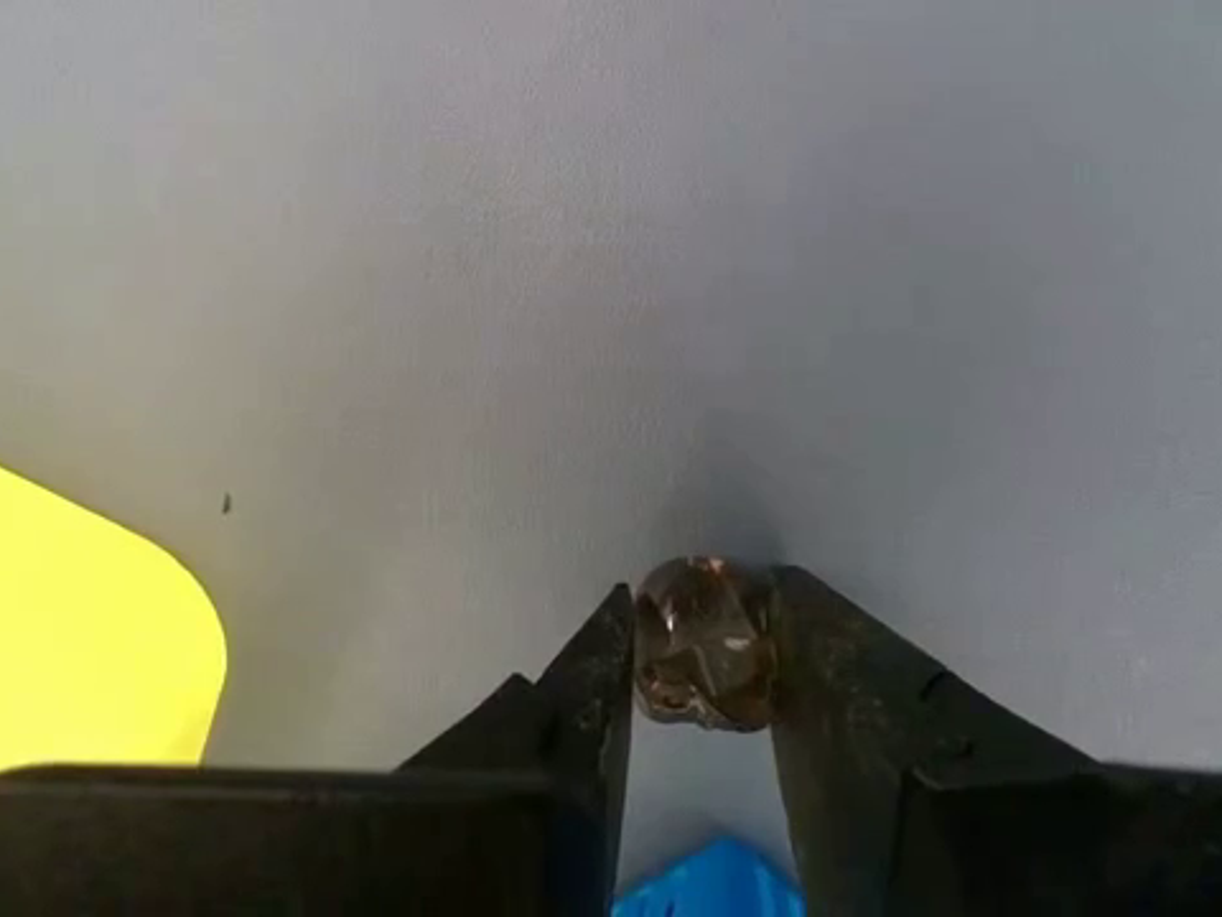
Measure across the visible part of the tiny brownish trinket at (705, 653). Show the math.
Real span ≈ 2.1 cm
Endpoints: (705, 556), (705, 727)
Apparent span = 727 − 556 = 171 px
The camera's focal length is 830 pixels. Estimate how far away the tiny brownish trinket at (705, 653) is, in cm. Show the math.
Distance from the camera = focal length × real span ÷ apparent span = 830 × 2.1 ÷ 171 = 10.2 cm
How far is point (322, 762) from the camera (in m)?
0.138
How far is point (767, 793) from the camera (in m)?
0.125
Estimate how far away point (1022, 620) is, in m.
0.109
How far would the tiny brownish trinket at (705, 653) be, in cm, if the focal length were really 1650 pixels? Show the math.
Distance from the camera = focal length × real span ÷ apparent span = 1650 × 2.1 ÷ 171 = 20.3 cm
